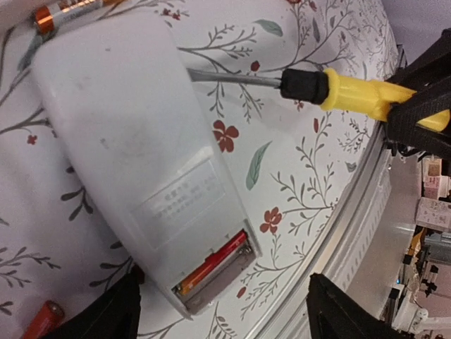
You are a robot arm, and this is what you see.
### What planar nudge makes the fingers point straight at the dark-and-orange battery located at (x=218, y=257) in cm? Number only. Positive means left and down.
(+0.2, -0.4)

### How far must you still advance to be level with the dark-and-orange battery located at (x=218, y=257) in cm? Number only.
1.4

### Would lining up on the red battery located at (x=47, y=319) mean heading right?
No.

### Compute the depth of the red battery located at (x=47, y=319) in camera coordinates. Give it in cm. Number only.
6.4

